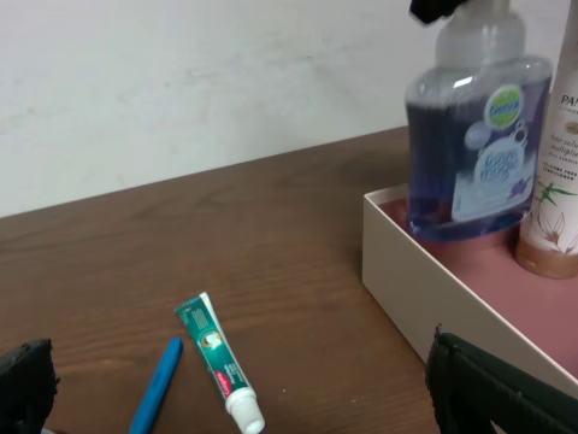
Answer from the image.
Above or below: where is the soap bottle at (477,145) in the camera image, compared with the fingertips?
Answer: above
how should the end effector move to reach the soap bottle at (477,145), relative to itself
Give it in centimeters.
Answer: right by 14.1, up by 1.1, forward by 14.8
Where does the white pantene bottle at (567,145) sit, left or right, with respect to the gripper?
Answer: right
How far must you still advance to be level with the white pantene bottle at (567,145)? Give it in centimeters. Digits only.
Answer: 19.8
